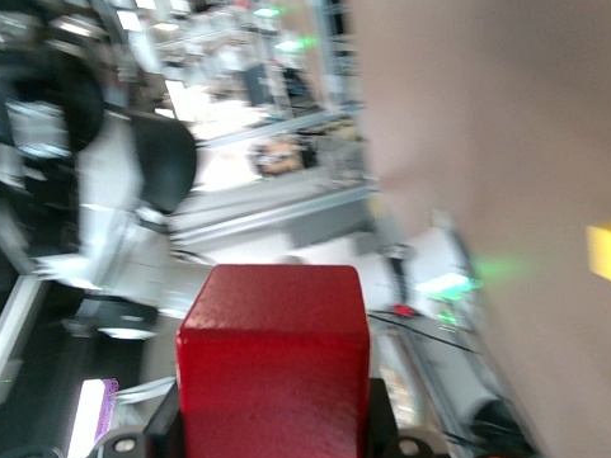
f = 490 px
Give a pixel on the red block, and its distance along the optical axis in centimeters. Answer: (275, 372), 12.6 cm
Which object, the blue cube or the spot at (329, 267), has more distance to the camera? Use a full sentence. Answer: I don't see any blue cube in this image.
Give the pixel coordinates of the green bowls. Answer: I can't spot any green bowls.
